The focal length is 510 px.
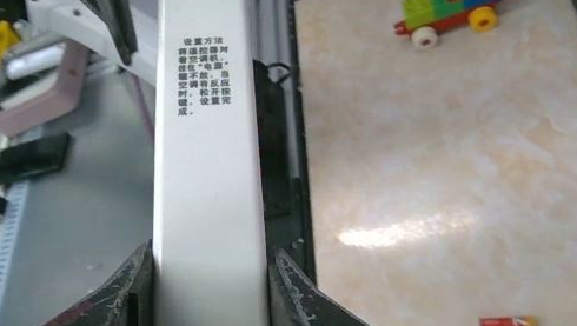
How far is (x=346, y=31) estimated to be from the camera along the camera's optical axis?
27.85 inches

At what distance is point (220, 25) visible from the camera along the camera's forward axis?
0.155 metres

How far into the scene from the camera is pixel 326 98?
0.662 m

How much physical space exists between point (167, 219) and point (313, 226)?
1.505ft

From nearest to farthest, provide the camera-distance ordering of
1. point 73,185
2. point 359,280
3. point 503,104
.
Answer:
point 359,280 → point 503,104 → point 73,185

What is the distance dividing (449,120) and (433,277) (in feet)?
0.585

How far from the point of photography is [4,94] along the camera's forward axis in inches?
35.80

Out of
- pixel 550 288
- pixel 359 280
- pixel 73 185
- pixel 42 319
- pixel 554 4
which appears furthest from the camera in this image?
pixel 73 185

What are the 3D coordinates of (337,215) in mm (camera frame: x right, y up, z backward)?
(52, -59, -572)

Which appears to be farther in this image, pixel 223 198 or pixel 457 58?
pixel 457 58

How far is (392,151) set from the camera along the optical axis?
589 millimetres

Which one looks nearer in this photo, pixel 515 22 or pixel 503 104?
pixel 503 104

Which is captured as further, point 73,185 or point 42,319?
point 73,185

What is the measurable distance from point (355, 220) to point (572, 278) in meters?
0.203

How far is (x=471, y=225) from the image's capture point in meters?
0.514

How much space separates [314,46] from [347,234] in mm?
288

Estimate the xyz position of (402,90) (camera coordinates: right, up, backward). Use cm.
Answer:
(13.2, 8.5, -62.5)

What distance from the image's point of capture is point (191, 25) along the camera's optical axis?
6.09 inches

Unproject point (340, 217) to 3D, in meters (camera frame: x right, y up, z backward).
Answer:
(0.056, -0.060, -0.569)

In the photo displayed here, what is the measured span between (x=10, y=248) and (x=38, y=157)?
15.8 cm

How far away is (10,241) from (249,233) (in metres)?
0.760

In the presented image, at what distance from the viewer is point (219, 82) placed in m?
0.145

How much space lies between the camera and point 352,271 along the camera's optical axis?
533 millimetres
